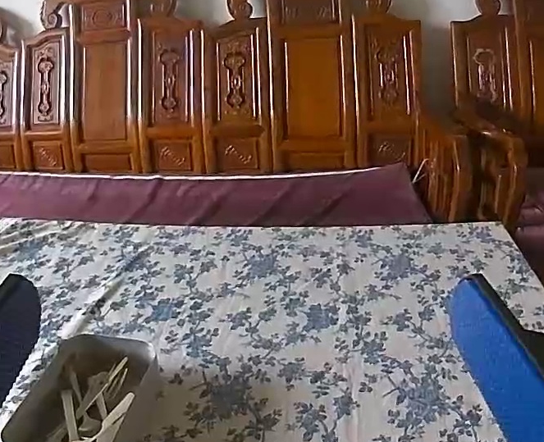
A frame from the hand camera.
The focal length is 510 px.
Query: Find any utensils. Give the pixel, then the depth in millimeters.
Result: 97,408, 543 millimetres
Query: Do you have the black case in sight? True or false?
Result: false
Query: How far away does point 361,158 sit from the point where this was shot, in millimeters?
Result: 1549 millimetres
